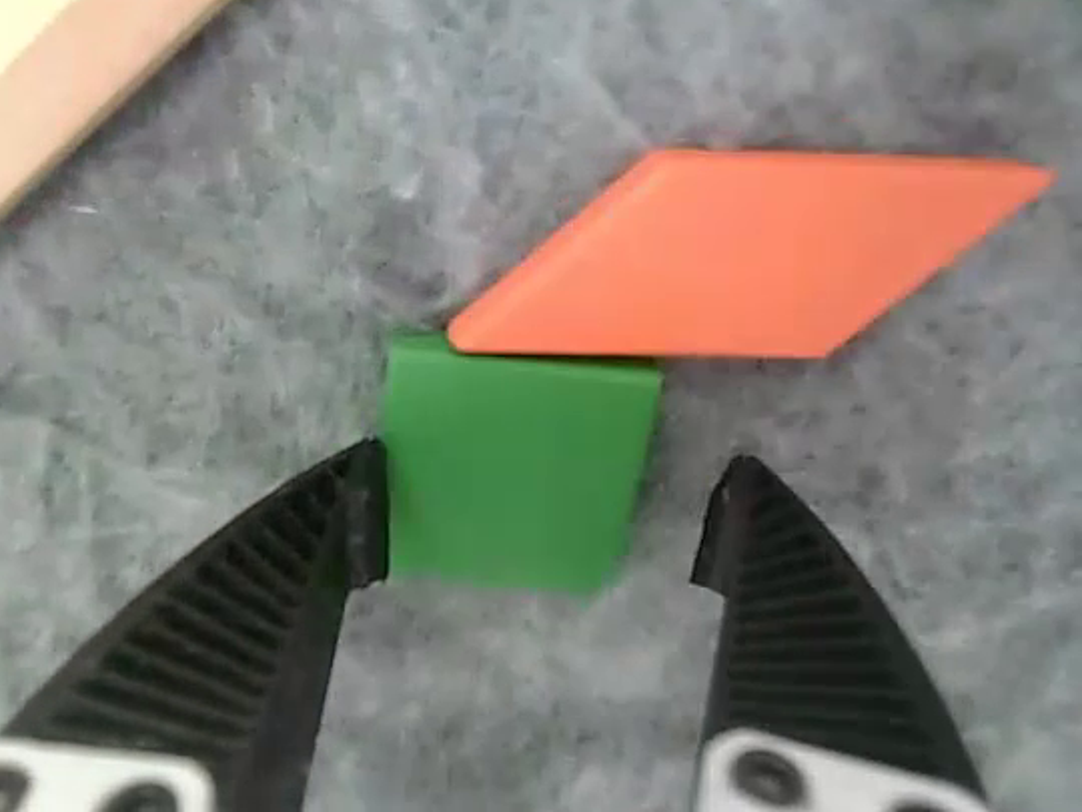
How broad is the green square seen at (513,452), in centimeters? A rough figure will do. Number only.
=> 3
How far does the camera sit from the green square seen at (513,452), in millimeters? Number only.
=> 117
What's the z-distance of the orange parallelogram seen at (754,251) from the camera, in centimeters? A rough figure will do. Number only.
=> 11
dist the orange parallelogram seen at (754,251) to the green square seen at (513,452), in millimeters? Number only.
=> 39
